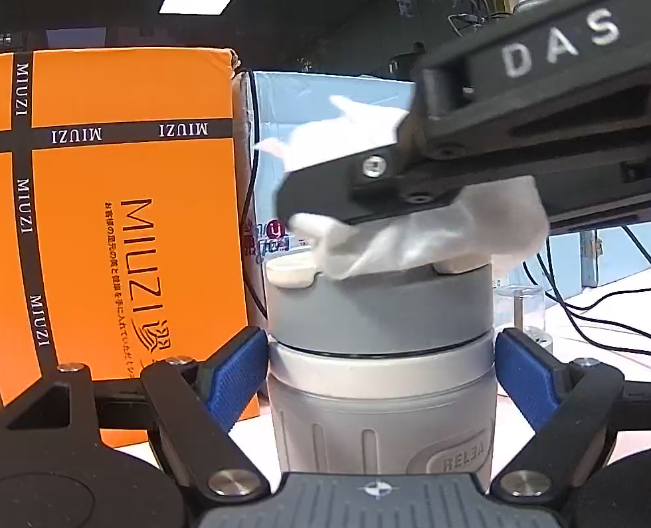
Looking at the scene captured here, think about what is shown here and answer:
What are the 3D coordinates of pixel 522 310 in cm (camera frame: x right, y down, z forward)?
(15.9, 4.0, 38.4)

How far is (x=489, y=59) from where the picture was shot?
0.252ft

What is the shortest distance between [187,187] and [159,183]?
22 mm

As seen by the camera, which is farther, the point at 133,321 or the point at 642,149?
the point at 133,321

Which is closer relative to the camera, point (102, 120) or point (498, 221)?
point (498, 221)

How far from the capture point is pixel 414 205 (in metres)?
0.121

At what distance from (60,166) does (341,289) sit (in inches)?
10.46

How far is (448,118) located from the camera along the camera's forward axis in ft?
0.273

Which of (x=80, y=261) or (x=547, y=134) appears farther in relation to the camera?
(x=80, y=261)

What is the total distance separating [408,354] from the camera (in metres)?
0.125

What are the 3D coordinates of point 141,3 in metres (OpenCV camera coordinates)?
(-1.382, -1.828, 3.065)

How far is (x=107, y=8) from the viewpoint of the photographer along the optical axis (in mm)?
2947

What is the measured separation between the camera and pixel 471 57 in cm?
8.0

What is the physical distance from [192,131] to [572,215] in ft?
0.930

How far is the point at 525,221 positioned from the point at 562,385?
0.045 m

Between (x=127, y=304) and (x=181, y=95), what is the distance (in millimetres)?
154

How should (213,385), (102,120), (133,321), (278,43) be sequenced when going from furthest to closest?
(278,43), (133,321), (102,120), (213,385)

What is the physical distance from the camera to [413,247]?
0.405ft

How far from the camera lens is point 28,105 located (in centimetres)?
28.4

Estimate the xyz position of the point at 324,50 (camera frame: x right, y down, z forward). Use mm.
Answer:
(-35, -1802, 3959)

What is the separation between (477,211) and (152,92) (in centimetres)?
28.3

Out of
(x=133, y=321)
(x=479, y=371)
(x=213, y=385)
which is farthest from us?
(x=133, y=321)

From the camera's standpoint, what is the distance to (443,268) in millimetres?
126
